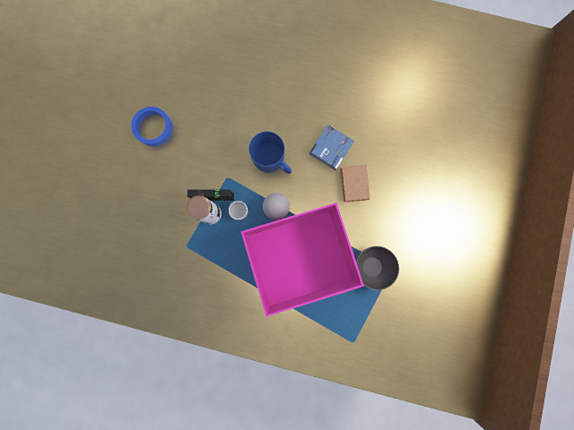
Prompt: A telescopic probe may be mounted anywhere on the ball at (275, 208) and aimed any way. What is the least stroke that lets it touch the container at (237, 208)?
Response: 38 millimetres.

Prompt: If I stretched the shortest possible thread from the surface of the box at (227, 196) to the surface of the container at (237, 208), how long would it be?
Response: 10 millimetres.

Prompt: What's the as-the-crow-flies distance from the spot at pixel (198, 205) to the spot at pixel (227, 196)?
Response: 92 millimetres.

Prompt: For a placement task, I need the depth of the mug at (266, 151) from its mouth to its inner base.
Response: 77 millimetres.

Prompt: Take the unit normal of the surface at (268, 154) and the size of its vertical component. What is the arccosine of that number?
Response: 0 deg.

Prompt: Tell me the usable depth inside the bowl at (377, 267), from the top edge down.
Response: 48 millimetres.

